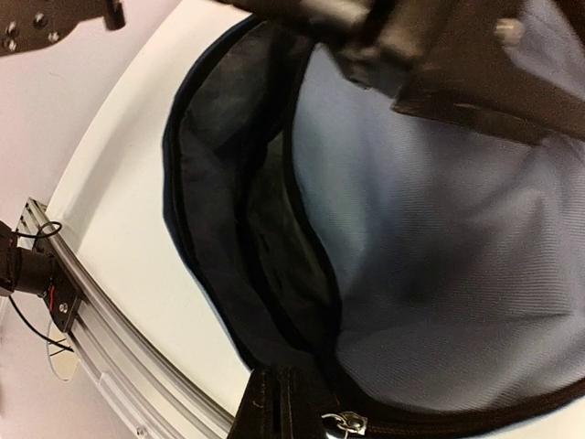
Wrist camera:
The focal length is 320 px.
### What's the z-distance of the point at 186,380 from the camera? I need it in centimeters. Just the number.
26.4

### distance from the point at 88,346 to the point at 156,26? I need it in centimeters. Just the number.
60.8

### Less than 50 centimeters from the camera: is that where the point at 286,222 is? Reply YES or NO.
YES

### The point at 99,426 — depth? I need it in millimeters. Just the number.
280

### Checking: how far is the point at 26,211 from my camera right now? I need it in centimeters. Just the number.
46.1

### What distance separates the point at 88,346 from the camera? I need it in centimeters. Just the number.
31.6

